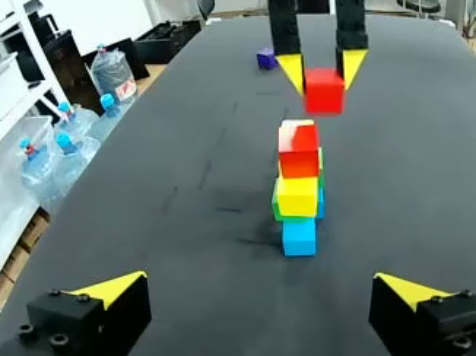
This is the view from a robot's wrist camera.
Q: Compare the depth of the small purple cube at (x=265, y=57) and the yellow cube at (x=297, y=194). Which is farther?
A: The small purple cube
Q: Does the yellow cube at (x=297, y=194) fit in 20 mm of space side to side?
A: No
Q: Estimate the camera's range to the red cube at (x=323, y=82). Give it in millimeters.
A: 235 mm
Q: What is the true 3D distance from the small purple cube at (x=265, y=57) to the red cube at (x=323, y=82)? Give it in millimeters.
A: 338 mm
